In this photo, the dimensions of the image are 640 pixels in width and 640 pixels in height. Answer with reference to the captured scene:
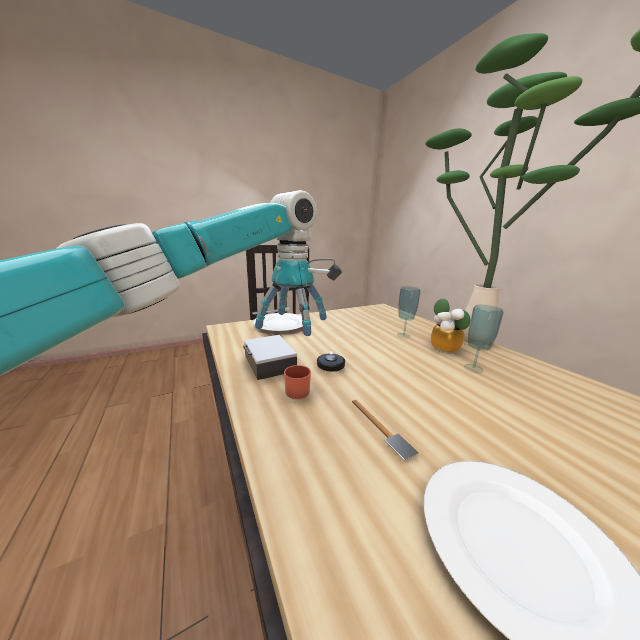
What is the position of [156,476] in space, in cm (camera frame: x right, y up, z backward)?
(-79.8, -76.4, -124.2)

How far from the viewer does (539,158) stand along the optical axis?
1746 millimetres

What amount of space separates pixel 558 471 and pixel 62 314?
2.432 ft

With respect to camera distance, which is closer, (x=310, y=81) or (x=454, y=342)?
(x=454, y=342)

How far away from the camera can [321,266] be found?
318.4 centimetres

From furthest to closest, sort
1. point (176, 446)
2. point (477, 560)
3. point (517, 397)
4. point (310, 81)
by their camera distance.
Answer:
point (310, 81)
point (176, 446)
point (517, 397)
point (477, 560)

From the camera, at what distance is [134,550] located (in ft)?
3.128

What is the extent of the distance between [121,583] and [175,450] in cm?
57.0

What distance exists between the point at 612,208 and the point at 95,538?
118.83 inches

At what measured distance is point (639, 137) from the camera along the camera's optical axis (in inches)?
53.75

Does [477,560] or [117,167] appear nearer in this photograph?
[477,560]

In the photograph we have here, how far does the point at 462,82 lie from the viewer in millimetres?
2128

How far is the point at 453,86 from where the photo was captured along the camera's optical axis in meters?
2.197

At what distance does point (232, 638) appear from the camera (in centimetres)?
75.4

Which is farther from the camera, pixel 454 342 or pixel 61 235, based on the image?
pixel 61 235

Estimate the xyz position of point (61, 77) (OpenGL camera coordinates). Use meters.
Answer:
(-1.829, 1.716, -1.800)

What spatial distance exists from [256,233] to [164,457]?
1465 mm

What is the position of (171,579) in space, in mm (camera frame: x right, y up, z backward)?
(-512, -895, -877)

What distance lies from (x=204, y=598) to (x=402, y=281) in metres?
2.893

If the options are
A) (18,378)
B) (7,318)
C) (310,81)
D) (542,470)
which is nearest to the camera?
(7,318)

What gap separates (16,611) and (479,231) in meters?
3.146

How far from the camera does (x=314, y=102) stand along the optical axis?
2.596m

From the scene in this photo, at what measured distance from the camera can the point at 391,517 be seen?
374 mm
